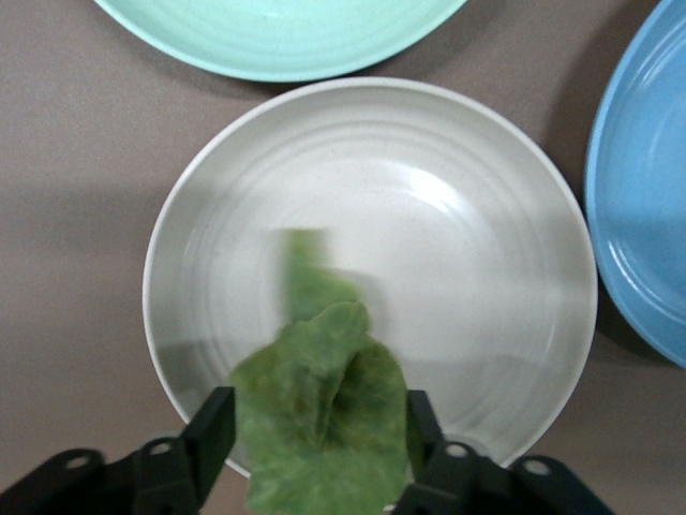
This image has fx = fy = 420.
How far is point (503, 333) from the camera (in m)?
0.193
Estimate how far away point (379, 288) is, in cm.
19.6
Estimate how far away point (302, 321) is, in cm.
18.0
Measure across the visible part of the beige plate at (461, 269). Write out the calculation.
Physical size ≈ 18.3 cm
Edge pixels: (152, 230), (597, 292)
Size in the image = sqrt((597 - 152)^2 + (292 - 230)^2) = 449 px
